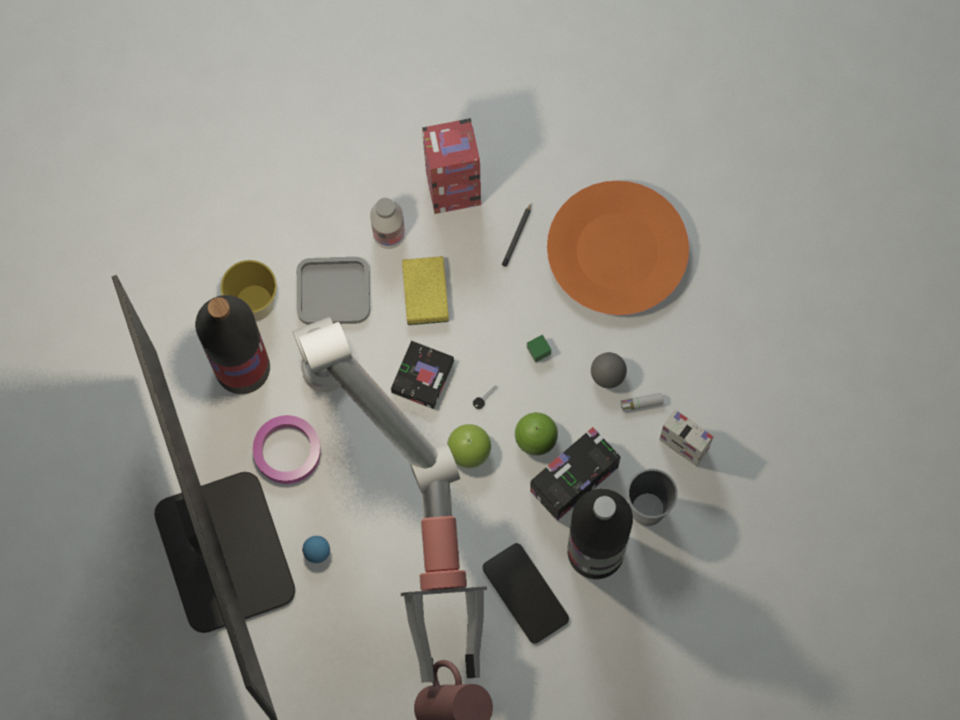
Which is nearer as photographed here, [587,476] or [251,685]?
[251,685]

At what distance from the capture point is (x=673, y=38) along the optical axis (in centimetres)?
367.2

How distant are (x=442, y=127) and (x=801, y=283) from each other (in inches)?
24.64

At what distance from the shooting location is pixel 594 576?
3400 millimetres

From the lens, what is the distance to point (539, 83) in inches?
143.80

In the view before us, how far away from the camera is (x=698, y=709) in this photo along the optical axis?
336.5 centimetres

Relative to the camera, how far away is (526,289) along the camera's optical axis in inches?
139.91

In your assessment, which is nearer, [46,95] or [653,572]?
[653,572]

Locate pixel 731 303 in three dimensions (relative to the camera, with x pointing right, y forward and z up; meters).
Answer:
(0.397, 3.544, 0.089)

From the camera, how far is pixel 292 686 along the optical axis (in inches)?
133.10

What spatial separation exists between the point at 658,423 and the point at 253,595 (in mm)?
678

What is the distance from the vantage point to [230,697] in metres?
3.38

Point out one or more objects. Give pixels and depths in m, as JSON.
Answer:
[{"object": "phone", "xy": [525, 593], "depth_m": 3.409}]

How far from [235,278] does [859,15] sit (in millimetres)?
1108

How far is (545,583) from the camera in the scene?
134.36 inches

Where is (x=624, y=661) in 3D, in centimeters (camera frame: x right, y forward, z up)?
(21.8, 338.7, -45.5)

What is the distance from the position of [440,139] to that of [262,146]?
1.184 ft
